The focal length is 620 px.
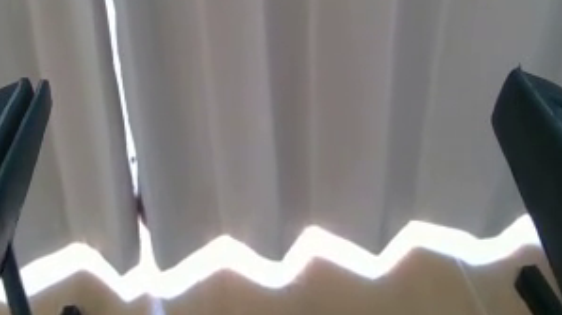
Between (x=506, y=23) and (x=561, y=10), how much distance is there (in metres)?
0.07

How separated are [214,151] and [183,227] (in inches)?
5.94

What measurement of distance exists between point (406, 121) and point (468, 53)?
0.429ft

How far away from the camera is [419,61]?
2.987 feet

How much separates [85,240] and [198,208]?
8.57 inches

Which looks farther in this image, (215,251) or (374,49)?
(215,251)

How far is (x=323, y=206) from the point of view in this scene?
3.478 ft

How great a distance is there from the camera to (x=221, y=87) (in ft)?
2.98

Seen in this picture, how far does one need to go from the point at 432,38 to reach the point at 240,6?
0.28 metres

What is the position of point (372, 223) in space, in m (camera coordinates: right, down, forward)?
(0.144, 0.104, 1.053)

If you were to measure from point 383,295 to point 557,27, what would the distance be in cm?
48.3

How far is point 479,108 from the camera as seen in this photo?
976 millimetres

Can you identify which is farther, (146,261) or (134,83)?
(146,261)

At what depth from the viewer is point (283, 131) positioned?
941 mm

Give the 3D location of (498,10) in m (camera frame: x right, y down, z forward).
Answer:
(0.296, -0.205, 0.883)

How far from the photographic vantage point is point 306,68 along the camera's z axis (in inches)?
35.57

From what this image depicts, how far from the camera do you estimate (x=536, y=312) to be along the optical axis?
1.01 meters

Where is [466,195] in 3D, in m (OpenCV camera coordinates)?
(0.298, 0.058, 1.064)

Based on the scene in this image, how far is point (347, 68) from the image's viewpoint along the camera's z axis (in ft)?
2.95

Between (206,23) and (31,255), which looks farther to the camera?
(31,255)

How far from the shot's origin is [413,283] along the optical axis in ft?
3.52
